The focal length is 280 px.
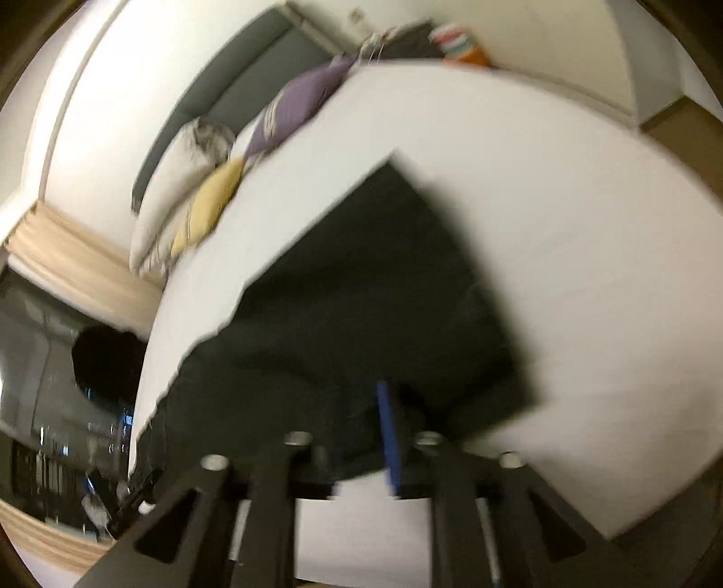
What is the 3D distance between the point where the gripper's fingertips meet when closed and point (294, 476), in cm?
6.6

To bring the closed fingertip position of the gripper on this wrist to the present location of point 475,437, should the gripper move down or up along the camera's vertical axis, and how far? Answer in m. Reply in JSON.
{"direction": "down", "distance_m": 0.030}

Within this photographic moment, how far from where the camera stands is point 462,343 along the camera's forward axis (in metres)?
0.144

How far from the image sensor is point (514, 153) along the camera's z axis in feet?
0.588

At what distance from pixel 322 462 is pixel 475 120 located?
12.48 inches

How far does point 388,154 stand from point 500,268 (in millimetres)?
222

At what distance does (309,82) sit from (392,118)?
594 mm

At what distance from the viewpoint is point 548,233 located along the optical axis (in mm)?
143

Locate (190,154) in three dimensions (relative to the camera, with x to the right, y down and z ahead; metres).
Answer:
(-1.051, -0.953, 1.239)

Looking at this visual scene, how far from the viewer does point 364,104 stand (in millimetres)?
452

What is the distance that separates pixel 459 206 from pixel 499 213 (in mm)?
36

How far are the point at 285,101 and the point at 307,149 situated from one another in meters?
0.367

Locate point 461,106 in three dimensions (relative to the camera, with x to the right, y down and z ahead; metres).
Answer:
(0.116, -0.243, 0.247)

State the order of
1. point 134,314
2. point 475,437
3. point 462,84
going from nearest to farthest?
1. point 475,437
2. point 462,84
3. point 134,314

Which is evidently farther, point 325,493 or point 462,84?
point 462,84

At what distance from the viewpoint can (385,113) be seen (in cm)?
36.3

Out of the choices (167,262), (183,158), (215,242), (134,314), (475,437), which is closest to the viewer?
(475,437)

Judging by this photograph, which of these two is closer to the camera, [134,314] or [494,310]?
[494,310]

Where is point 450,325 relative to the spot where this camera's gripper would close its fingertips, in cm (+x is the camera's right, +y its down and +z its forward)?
(4.9, -2.8, 2.4)

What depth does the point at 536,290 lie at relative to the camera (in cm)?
13.8

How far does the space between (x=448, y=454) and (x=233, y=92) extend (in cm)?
236.7

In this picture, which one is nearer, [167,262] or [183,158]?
[183,158]

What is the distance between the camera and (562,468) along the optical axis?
0.295 feet

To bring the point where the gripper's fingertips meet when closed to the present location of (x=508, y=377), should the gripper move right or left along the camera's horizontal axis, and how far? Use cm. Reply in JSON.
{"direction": "right", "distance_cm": 7.5}

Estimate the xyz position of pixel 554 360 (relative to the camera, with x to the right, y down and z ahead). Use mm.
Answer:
(99, 25, 117)

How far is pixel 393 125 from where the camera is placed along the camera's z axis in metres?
0.327

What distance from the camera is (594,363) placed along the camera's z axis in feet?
0.332
